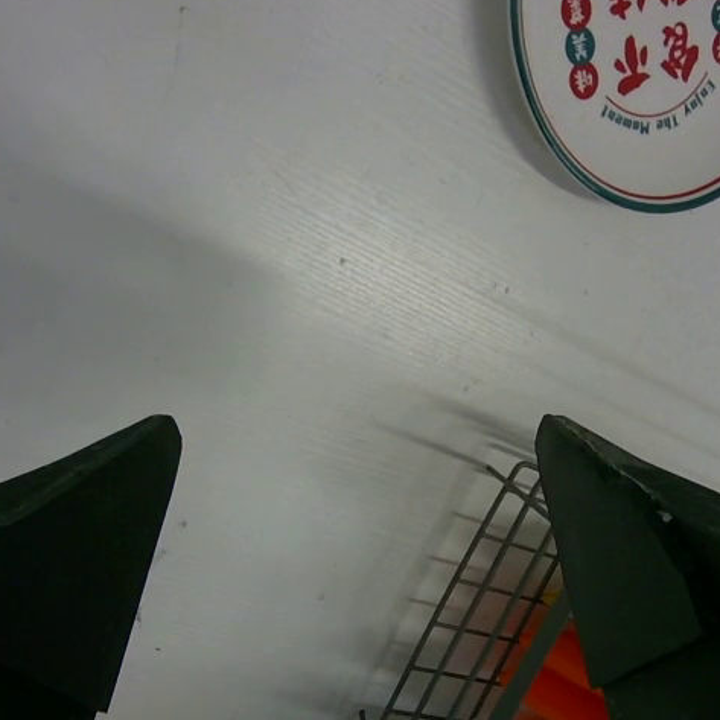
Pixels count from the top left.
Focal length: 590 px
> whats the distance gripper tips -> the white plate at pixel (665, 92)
285 mm
